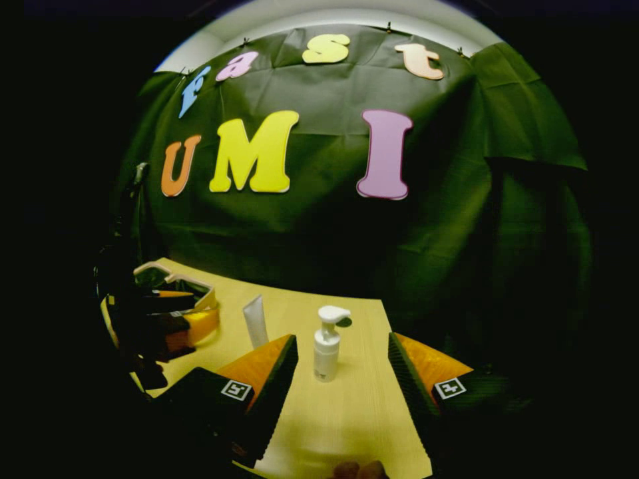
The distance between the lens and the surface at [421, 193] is 27.0 inches.
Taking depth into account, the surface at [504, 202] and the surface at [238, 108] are 45.2 inches apart.
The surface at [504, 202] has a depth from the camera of 24.9 inches.
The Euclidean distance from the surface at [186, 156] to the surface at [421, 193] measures 40.2 inches.
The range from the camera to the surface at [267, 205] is 29.5 inches.
